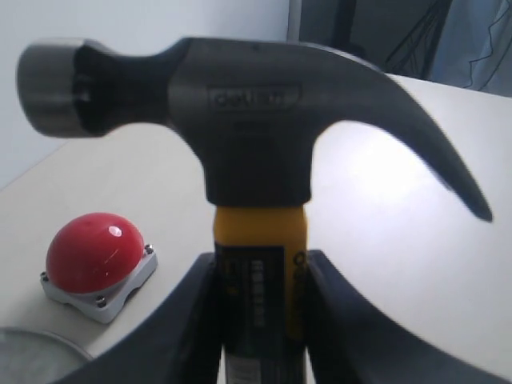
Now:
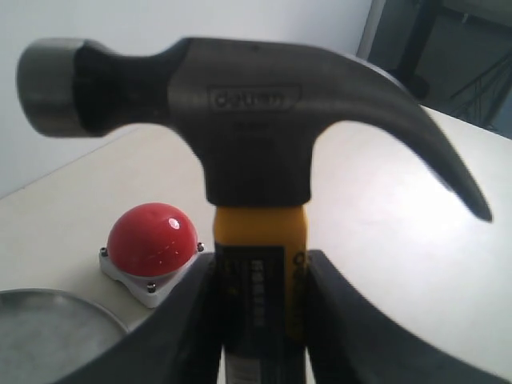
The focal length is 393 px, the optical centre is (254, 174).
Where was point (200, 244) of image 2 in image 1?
[148, 247]
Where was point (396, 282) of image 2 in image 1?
[353, 241]
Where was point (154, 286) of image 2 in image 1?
[103, 300]
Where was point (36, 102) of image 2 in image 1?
on the gripper
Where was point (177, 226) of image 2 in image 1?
[119, 233]
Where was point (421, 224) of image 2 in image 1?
[369, 181]
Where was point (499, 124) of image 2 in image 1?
[435, 75]
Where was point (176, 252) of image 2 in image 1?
[121, 260]
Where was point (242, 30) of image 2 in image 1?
[161, 21]
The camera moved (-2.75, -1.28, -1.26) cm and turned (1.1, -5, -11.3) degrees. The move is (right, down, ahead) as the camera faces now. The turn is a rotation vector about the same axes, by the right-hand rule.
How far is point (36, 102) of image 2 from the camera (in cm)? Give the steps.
Match in image 1: it moves with the camera, so can't triangulate
Depth by eye ≈ 8.1 cm
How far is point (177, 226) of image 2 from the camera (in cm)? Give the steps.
Match in image 1: (119, 233)
Lens distortion: small
Corrected for the turn = (119, 233) rotated by (-1.1, 5, 11.3) degrees = (146, 215)
Disparity in x = 146 − 177 = -31 px
Pixels from centre = 146 − 254 = -108 px
Depth = (focal length × move right − pixels from centre × move ahead) ÷ disparity = (393 × (-2.75) − (-108) × (-1.26)) ÷ (-31) = (-1080.75 − 136.08) ÷ (-31) = -1216.83 ÷ (-31) = 39.3 cm
